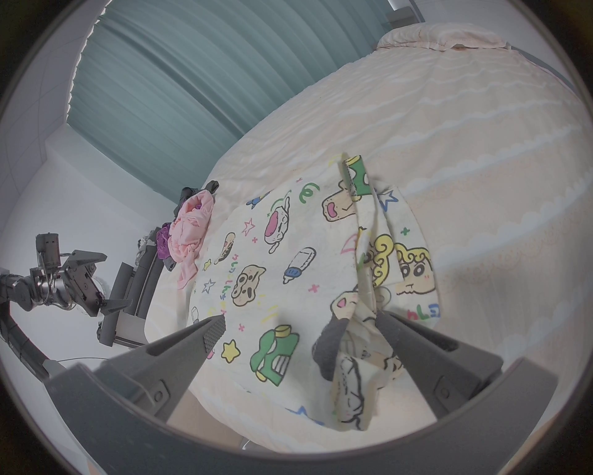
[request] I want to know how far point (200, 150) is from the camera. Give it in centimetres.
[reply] 142.1 cm.
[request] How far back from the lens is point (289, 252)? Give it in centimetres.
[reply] 15.6 cm.
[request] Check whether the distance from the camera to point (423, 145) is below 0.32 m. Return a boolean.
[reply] True
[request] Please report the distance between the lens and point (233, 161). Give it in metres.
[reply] 0.737 m.
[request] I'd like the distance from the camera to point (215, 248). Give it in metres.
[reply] 0.247 m.
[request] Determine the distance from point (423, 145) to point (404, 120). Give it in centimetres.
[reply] 7.4 cm.
